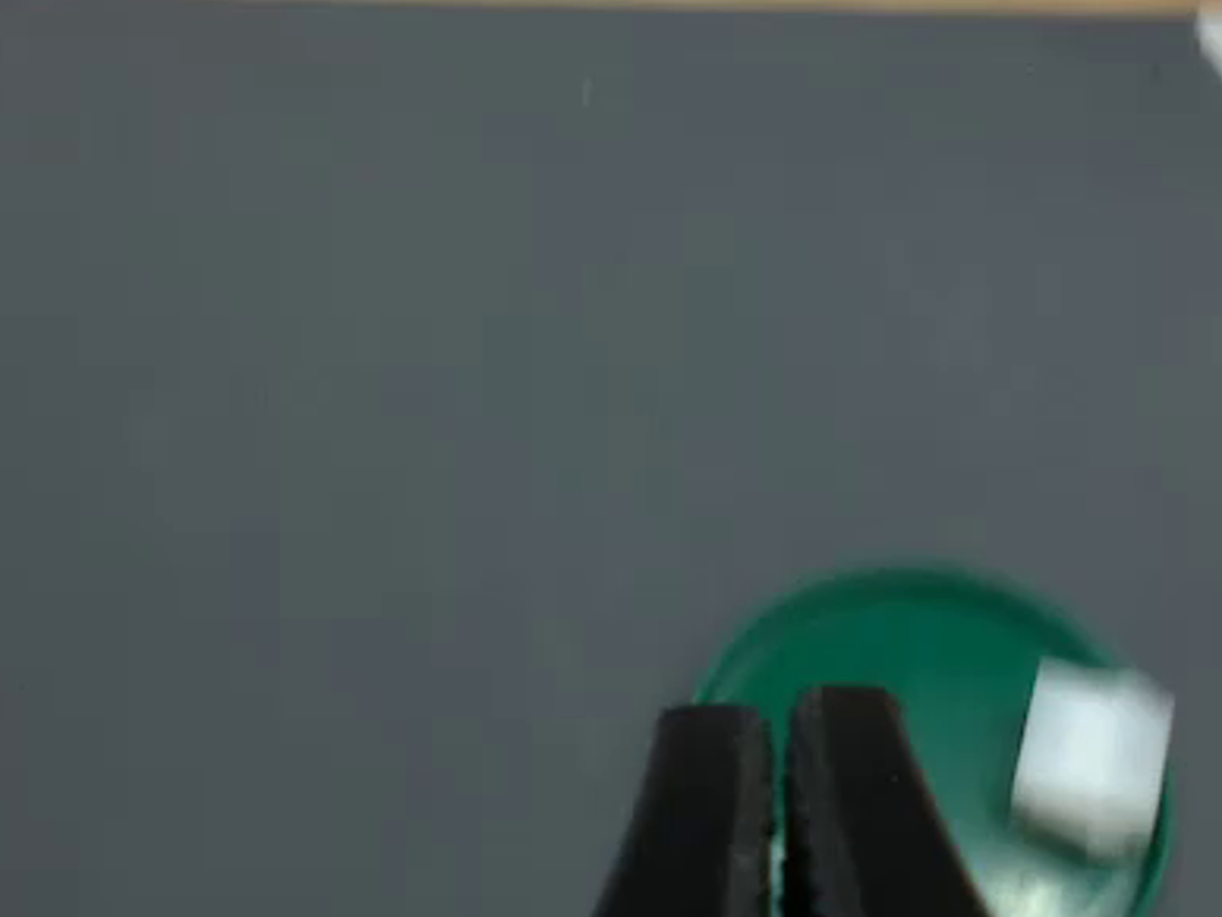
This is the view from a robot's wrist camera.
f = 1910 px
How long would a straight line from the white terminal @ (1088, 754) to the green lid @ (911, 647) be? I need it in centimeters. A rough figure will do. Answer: about 4cm
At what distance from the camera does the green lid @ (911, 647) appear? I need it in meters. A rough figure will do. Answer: about 0.35m
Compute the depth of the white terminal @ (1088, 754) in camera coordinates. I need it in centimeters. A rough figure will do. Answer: about 34cm
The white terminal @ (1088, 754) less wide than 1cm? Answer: no
